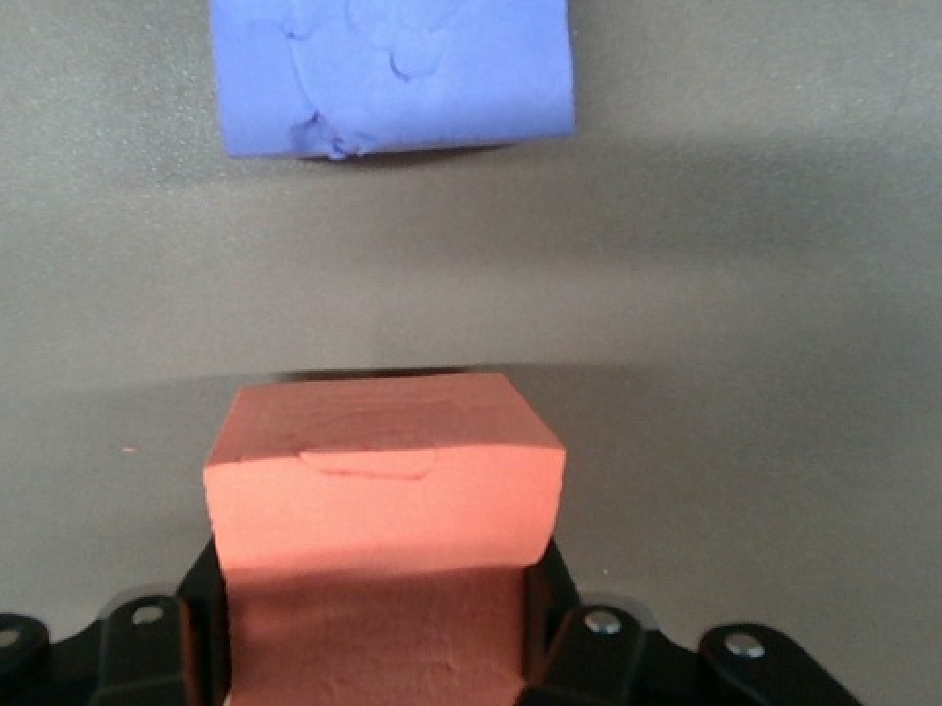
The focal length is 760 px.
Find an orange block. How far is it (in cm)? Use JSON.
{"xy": [383, 508], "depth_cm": 13.4}
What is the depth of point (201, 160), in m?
0.188
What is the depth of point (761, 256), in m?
0.192
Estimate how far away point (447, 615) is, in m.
0.140
